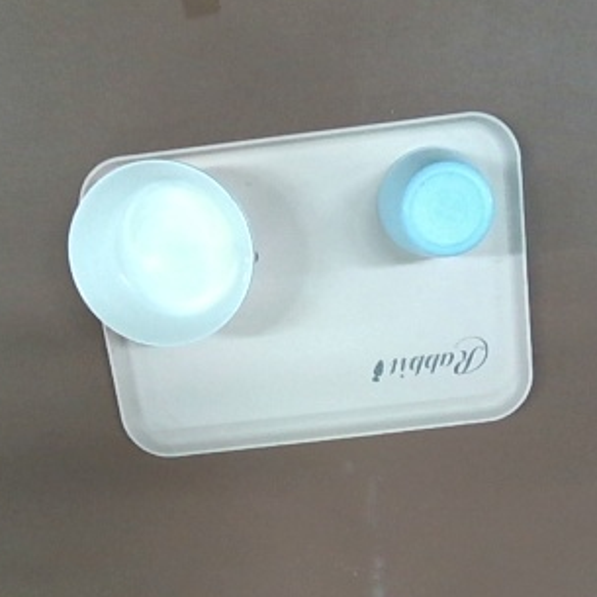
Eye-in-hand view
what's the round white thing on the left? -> it's a bowl.
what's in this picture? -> a pale tray with a white bowl and a blue cup-like object on it, sitting on a plain brown surface.
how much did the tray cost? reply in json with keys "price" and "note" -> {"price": null, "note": "can't tell the price from a photo"}
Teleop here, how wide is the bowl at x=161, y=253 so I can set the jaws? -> Best guess: 11.9 centimetres.
